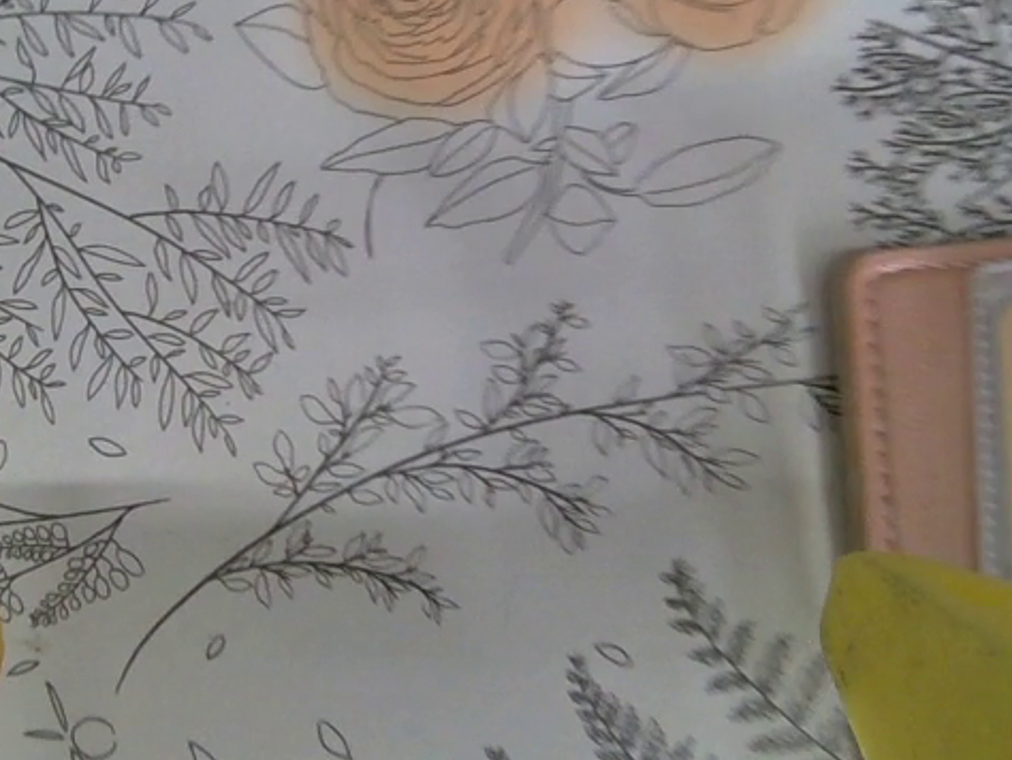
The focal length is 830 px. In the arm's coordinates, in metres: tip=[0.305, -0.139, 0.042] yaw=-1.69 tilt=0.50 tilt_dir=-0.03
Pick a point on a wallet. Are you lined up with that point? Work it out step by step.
Wallet: at (953, 329)
Spot straight below the gripper: (417, 545)
Error right in the picture ≈ 0.075 m
Error up in the picture ≈ 0.029 m
Picture right, in the arm's axes = (cos(yaw), sin(yaw)) = (cos(-1.69), sin(-1.69)) = (-0.119, -0.993)
Picture up, in the arm's axes = (-sin(yaw), cos(yaw)) = (0.993, -0.119)
Move = error right × picture right + error up × picture up = 0.075 × (-0.119, -0.993) + 0.029 × (0.993, -0.119) = (0.020, -0.078) m
New position = tip + move = (0.305, -0.139) + (0.020, -0.078) = (0.325, -0.217) m
Length of the move = √(0.020² + (-0.078)²) = 0.081 m
Lined up (within 0.02 m)? 0.081 ≥ 0.02, so no
